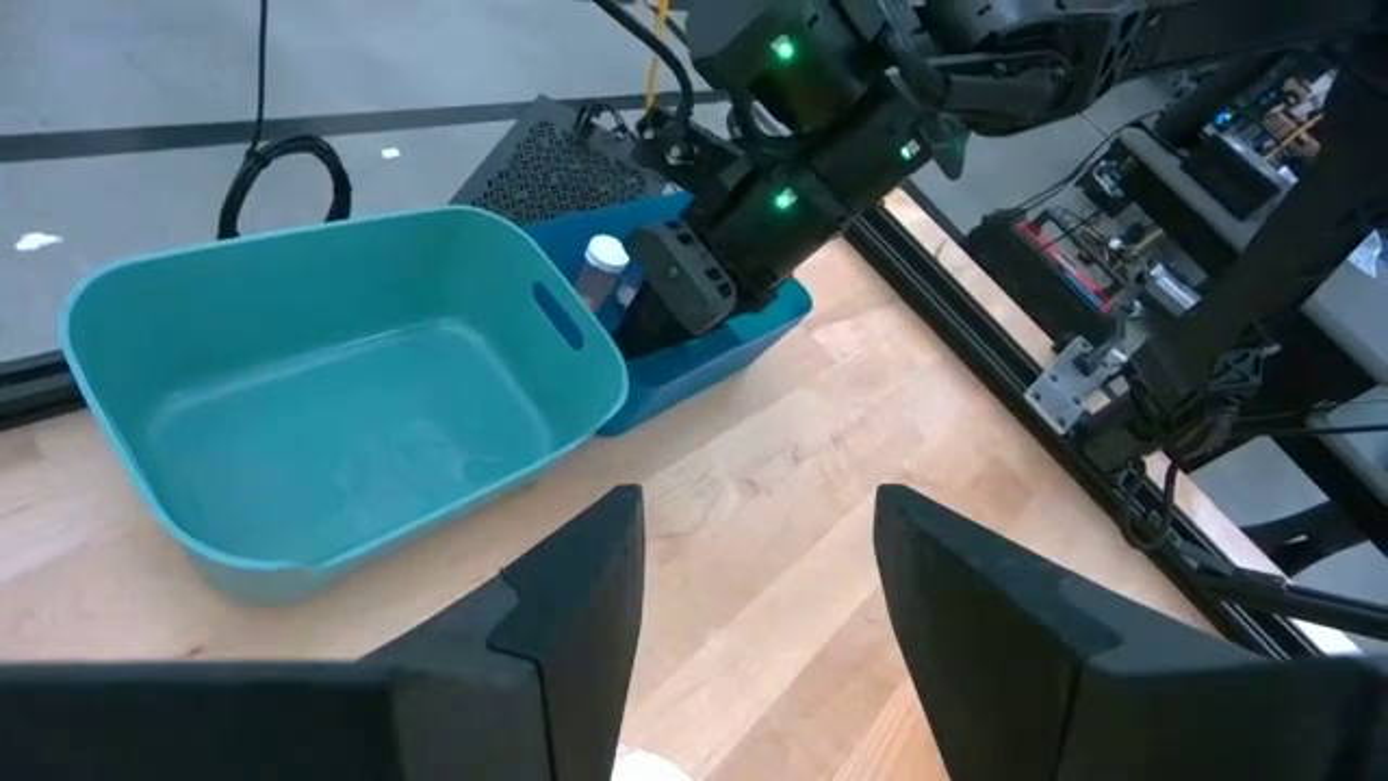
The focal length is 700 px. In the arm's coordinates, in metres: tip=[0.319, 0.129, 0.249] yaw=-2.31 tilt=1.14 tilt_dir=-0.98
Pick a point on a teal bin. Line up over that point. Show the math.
Teal bin: at (326, 413)
Spot straight below the gripper: below the image
Error right in the image ≈ -0.097 m
Error up in the image ≈ 0.172 m
Image right, in the arm's axes = (cos(yaw), sin(yaw)) = (cos(-2.31), sin(-2.31)) = (-0.674, -0.739)
Image up, in the arm's axes = (-sin(yaw), cos(yaw)) = (0.739, -0.674)
Move = error right * image right + error up * image up = -0.097 * (-0.674, -0.739) + 0.172 * (0.739, -0.674) = (0.192, -0.044) m
Goal = tip + move = (0.319, 0.129) + (0.192, -0.044) = (0.511, 0.085) m
Distance to move = sqrt(0.192^2 + (-0.044)^2) = 0.197 m
Lined up before the move (within 0.02 m)? 0.197 >= 0.02, so no
